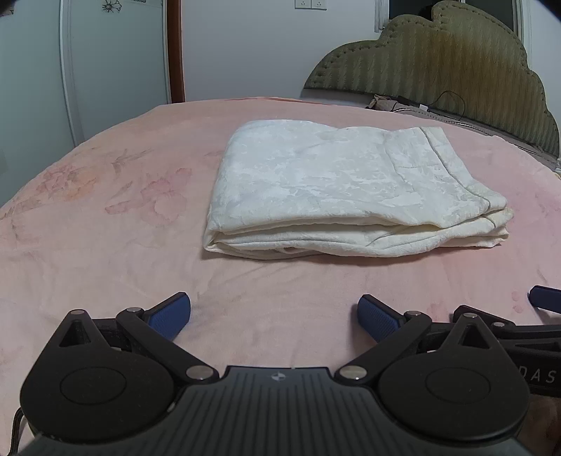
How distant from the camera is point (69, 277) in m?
0.14

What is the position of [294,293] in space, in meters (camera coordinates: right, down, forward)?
(0.009, 0.031, 0.133)

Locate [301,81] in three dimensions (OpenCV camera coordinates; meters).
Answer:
(0.131, -0.841, 1.251)

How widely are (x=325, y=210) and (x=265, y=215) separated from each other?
0.03 metres

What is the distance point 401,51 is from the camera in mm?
1017

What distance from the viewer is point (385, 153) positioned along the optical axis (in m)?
0.25

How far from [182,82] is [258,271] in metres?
1.57

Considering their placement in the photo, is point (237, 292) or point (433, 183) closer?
point (237, 292)

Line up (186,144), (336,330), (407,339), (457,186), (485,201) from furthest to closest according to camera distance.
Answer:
(186,144), (457,186), (485,201), (336,330), (407,339)

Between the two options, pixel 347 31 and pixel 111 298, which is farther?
pixel 347 31

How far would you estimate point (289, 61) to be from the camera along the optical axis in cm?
118.7

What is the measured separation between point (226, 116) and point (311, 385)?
1.727 ft

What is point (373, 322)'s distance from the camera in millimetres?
105

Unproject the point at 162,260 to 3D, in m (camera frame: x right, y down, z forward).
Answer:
(-0.071, 0.016, 0.149)

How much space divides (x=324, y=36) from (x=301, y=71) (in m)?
0.25

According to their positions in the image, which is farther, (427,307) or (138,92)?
(138,92)

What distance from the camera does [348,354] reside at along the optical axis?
0.349 ft

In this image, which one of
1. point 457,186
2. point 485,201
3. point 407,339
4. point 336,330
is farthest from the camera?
point 457,186

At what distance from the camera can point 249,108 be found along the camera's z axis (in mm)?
541

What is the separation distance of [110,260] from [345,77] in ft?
4.64

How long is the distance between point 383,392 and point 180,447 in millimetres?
47

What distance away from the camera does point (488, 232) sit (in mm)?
159

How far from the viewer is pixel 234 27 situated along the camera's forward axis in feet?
3.55
